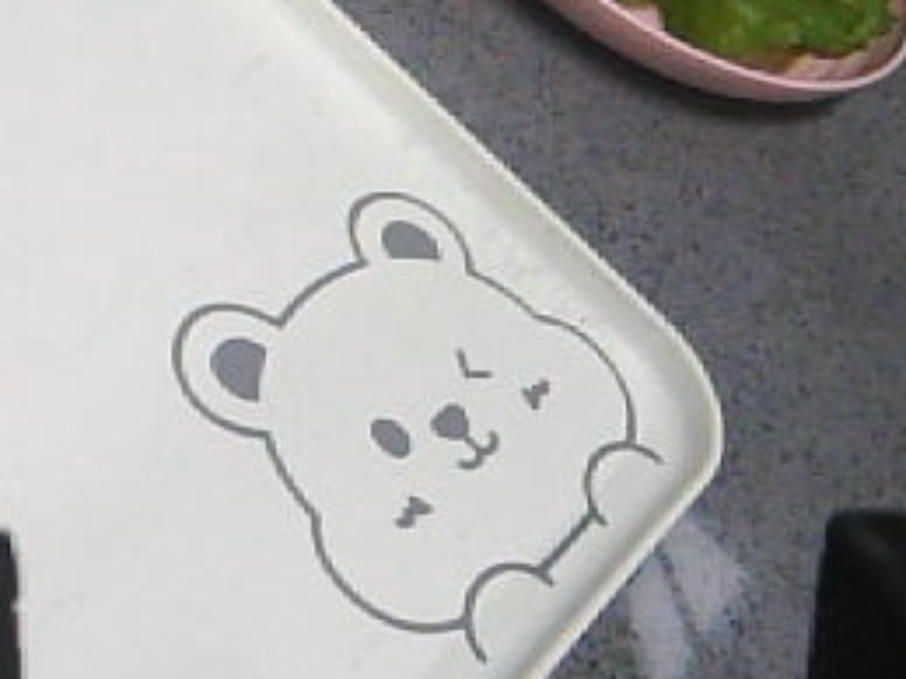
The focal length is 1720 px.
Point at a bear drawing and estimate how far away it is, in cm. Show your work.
Pixel: (435, 421)
Endpoints: (290, 304), (564, 554)
Apparent span = sqrt((564 - 290)**2 + (554 - 304)**2) = 371 px
Real span ~ 8.6 cm
Distance = focal length * real span / apparent span = 1720 * 8.6 / 371 = 39.9 cm
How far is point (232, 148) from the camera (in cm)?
43.6
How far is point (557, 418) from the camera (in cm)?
42.6
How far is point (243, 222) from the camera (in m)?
0.422
